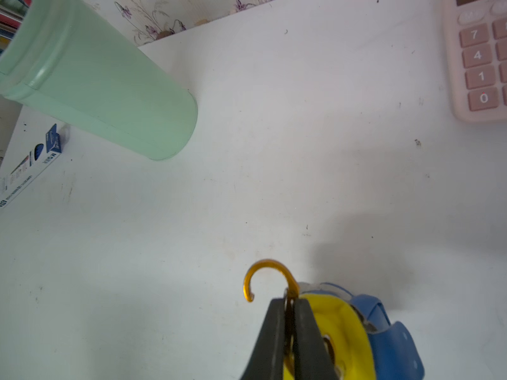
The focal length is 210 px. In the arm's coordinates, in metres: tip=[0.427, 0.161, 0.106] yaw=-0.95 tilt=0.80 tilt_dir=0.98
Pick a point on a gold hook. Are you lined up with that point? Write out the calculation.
Gold hook: pixel (294, 293)
Spot straight below the gripper: (325, 283)
Offset right in the image ≈ 0.007 m, ignoring height (the point only appears left of the landing spot because of the viewpoint)
Offset up in the image ≈ 0.008 m, ignoring height (the point only appears below the landing spot because of the viewpoint)
Image right, in the arm's axes = (cos(yaw), sin(yaw)) = (cos(-0.95), sin(-0.95)) = (0.582, -0.813)
Image up, in the arm's axes = (-sin(yaw), cos(yaw)) = (0.813, 0.582)
Move = offset right × image right + offset up × image up = 0.007 × (0.582, -0.813) + 0.008 × (0.813, 0.582) = (0.011, -0.001) m
Target = tip + move = (0.427, 0.161) + (0.011, -0.001) = (0.438, 0.160) m
Length of the move = √(0.011² + (-0.001)²) = 0.011 m
Lined up (within 0.02 m)? 0.011 < 0.02, so yes
